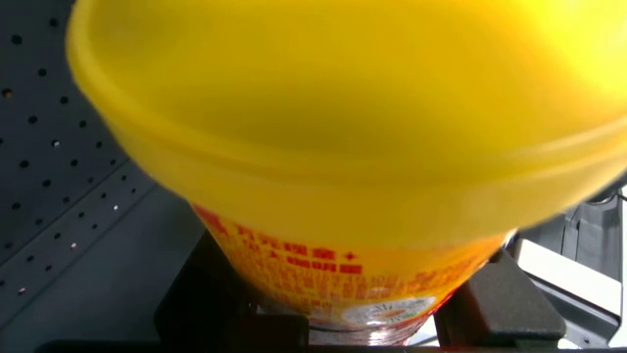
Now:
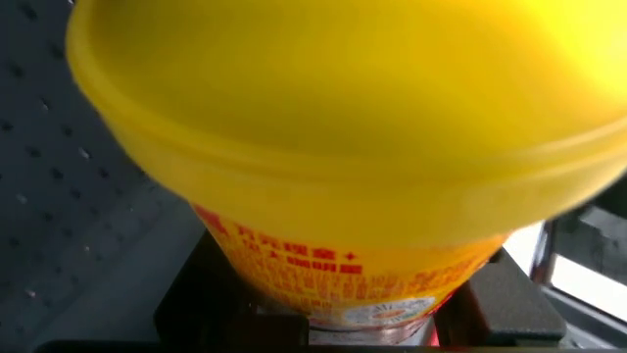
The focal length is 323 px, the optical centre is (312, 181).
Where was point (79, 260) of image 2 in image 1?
[52, 249]
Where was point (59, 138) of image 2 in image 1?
[24, 128]
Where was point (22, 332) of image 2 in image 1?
out of view
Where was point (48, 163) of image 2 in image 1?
[14, 153]
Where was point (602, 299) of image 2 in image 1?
[562, 278]
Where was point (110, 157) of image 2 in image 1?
[80, 147]
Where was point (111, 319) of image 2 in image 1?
[85, 306]
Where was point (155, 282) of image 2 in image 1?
[130, 270]
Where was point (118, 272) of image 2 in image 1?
[92, 260]
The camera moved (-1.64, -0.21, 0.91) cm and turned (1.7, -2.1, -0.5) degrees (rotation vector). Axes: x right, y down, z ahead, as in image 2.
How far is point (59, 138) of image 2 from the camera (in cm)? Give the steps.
Match in image 1: (24, 128)
Lens distortion: small
With the camera's turn undone = (24, 128) rotated by (-1.7, 2.1, 0.5) degrees = (46, 137)
Disparity in x = 46 - 59 = -13 px
Pixels from centre = 46 - 312 = -266 px
Depth = (focal length * move right - pixels from centre * move ahead) / disparity = (323 * (-1.64) - (-266) * 0.91) / (-13) = (-529.72 - (-242.06)) / (-13) = -287.66 / (-13) = 22.1 cm
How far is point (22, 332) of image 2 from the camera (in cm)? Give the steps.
Match in image 1: out of view, so can't triangulate
Depth by eye: about 27.3 cm
